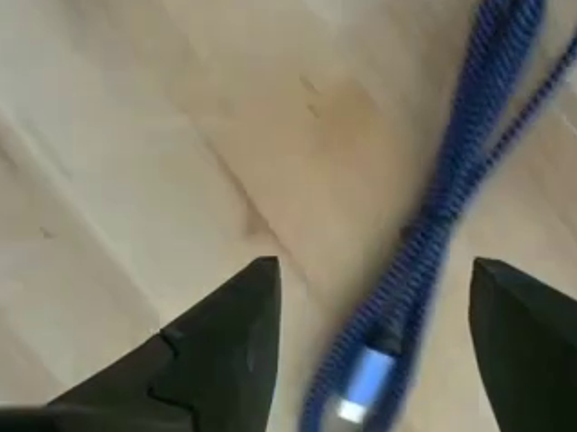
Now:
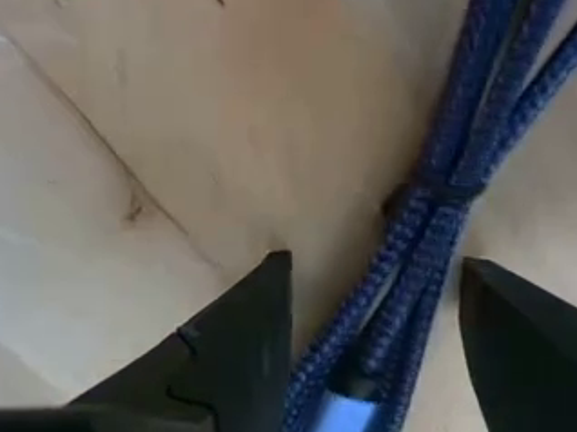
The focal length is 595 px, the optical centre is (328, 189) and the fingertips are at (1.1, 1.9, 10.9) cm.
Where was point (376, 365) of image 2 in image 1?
[394, 330]
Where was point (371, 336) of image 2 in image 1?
[392, 310]
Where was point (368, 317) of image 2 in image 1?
[391, 297]
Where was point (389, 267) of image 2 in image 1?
[404, 266]
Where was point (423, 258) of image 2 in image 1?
[426, 260]
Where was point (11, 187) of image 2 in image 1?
[182, 211]
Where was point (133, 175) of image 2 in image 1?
[253, 207]
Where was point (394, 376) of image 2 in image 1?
[405, 340]
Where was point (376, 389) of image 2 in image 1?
[395, 347]
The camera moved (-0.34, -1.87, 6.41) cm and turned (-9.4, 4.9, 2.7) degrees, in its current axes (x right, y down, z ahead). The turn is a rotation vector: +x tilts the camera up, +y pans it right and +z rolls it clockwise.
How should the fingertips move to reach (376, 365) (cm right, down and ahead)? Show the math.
Same point in image 1: (394, 330)
Lens distortion: small
Without the rotation = (394, 330) rotated by (9.4, -4.9, -2.7) degrees = (346, 227)
Shift in y = 227 − 365 = -138 px
Pixels from centre = 227 − 189 = 38 px
Depth = (focal length × move down − pixels from centre × move ahead) ÷ shift = (595 × (-1.87) − 38 × 6.41) ÷ (-138) = (-1112.65 − 243.58) ÷ (-138) = -1356.23 ÷ (-138) = 9.8 cm
Right of the camera = (x − centre x) × depth ÷ focal length = (376 − 328) × 9.8 ÷ 595 = 0.8 cm
Down from the camera = (y − centre y) × depth ÷ focal length = (365 − 189) × 9.8 ÷ 595 = 2.9 cm
From the fingertips = (right, down, depth) − fingertips = (0.8, 2.9, 9.8) − (1.1, 1.9, 10.9) = (-0.3, 1.0, -1.1) cm
Between the fingers? yes
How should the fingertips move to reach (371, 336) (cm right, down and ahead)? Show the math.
Same point in image 1: (392, 310)
Lens distortion: small
Without the rotation = (392, 310) rotated by (9.4, -4.9, -2.7) degrees = (343, 208)
Shift in y = 208 − 336 = -128 px
Pixels from centre = 208 − 189 = 19 px
Depth = (focal length × move down − pixels from centre × move ahead) ÷ shift = (595 × (-1.87) − 19 × 6.41) ÷ (-128) = (-1112.65 − 121.79) ÷ (-128) = -1234.44 ÷ (-128) = 9.6 cm
Right of the camera = (x − centre x) × depth ÷ focal length = (371 − 328) × 9.6 ÷ 595 = 0.7 cm
Down from the camera = (y − centre y) × depth ÷ focal length = (336 − 189) × 9.6 ÷ 595 = 2.4 cm
From the fingertips = (right, down, depth) − fingertips = (0.7, 2.4, 9.6) − (1.1, 1.9, 10.9) = (-0.4, 0.5, -1.3) cm
Between the fingers? yes
